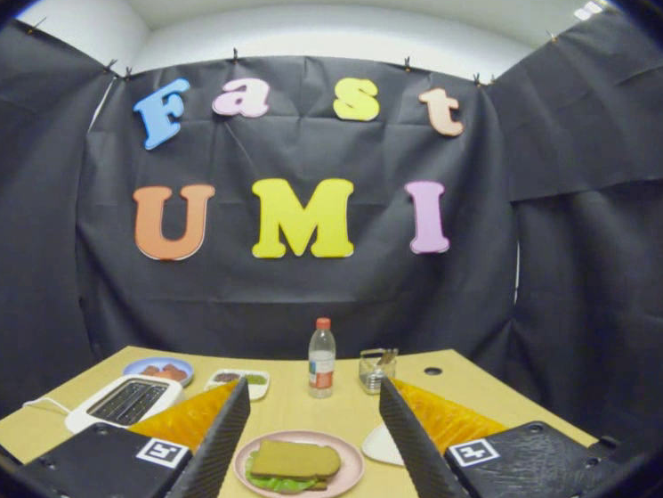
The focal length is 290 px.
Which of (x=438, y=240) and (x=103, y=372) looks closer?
(x=103, y=372)

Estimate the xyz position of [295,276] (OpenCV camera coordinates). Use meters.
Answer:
(-0.122, 0.109, 0.981)

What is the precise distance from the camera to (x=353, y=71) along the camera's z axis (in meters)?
1.022

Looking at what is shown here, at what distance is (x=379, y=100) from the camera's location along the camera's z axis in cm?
103.4

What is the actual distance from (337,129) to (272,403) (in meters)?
1.045

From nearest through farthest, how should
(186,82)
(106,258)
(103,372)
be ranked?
(103,372) → (106,258) → (186,82)

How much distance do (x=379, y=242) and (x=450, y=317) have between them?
44.5 cm

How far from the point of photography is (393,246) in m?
1.014

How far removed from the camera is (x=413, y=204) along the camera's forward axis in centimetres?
102.4

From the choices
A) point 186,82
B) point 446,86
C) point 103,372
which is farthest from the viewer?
point 446,86

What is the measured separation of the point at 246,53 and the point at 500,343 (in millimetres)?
1857

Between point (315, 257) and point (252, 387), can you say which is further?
point (315, 257)

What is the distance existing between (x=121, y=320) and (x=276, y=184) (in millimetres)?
843

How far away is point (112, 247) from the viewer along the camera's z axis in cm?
83.4

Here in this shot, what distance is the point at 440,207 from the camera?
1.029m

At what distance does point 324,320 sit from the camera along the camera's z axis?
2.038ft

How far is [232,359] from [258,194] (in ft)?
2.124

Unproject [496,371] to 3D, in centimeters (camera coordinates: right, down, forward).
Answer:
(71.5, 59.4, 97.4)

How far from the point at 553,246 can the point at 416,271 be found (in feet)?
1.821

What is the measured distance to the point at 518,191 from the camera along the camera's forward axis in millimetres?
976

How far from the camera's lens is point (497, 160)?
102.3cm

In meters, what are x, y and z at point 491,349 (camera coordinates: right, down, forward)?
(0.675, 0.476, 0.993)

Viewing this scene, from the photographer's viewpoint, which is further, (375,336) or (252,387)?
(375,336)
